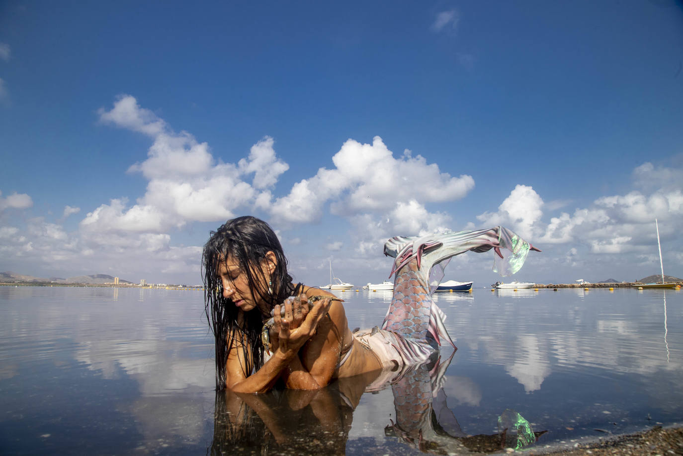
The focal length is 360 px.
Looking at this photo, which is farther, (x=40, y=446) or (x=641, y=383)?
(x=641, y=383)

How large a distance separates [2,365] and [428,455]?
5079mm

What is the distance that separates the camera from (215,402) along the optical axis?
115 inches

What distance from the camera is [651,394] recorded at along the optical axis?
301cm

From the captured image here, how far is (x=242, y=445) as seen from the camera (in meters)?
2.08

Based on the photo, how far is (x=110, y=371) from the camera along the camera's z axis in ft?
13.5

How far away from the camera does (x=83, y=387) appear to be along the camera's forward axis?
11.2 feet

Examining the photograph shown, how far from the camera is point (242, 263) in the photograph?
2.97m

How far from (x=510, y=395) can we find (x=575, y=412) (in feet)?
1.82

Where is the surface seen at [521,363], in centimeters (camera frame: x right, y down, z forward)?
(222, 166, 447)

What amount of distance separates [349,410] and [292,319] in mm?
840

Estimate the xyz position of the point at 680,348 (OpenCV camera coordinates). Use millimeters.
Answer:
(4960, 1762, 5312)

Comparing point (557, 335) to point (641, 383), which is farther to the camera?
point (557, 335)

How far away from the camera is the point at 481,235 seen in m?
5.12

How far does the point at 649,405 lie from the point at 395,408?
190cm

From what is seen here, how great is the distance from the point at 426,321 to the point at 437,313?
218mm

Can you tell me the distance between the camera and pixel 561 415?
255 cm

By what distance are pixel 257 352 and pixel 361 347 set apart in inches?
46.4

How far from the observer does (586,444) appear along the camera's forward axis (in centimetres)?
201

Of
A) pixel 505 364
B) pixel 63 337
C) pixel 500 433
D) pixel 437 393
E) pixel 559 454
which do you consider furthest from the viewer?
pixel 63 337

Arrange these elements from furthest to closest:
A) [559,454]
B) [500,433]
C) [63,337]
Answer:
[63,337] → [500,433] → [559,454]

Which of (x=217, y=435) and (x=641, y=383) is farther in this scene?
(x=641, y=383)

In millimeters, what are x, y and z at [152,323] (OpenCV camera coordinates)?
(-5078, 2562, 9781)
